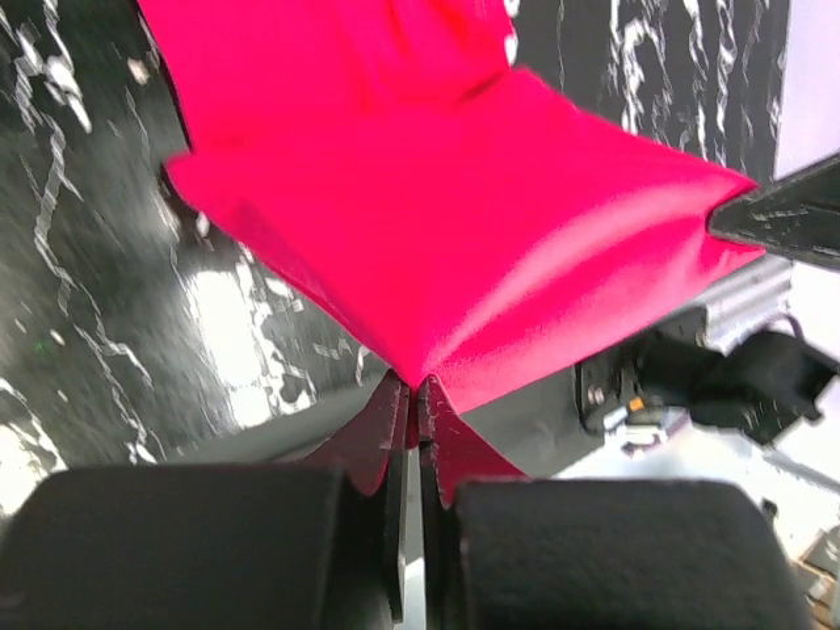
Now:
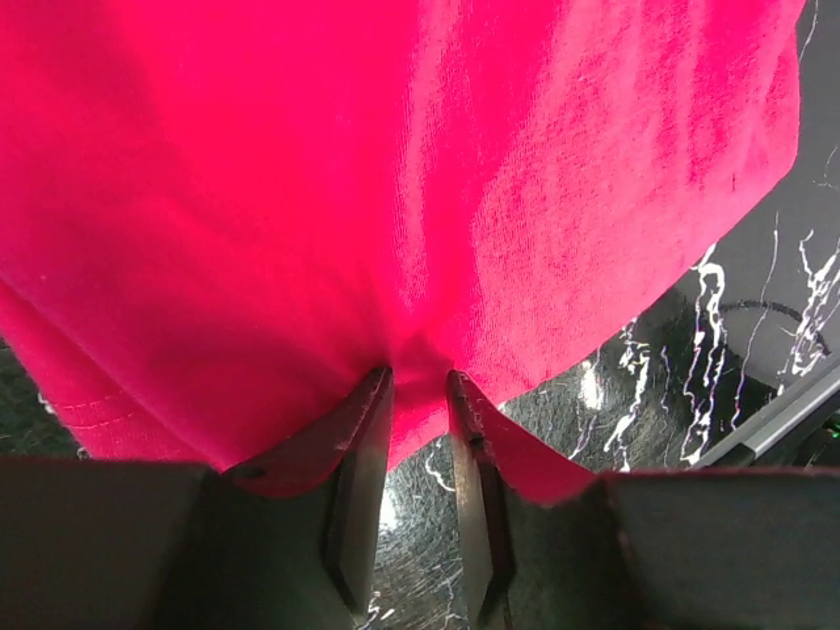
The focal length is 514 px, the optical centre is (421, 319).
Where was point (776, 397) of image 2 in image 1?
hidden
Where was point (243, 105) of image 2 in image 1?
out of view
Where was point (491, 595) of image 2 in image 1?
on the gripper
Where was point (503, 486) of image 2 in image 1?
on the gripper
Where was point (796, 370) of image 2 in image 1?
hidden
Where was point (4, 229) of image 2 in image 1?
out of view
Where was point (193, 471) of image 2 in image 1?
on the gripper
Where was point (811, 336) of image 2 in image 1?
hidden
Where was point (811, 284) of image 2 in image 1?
hidden
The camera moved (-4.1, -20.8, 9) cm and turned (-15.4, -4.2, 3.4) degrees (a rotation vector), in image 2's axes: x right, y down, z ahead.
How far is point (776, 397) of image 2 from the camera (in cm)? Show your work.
Same point in image 1: hidden, so can't triangulate
Depth by eye ≈ 33.3 cm
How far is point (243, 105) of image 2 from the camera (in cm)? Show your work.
Same point in image 1: out of view, so can't triangulate
Depth by eye ≈ 10.7 cm
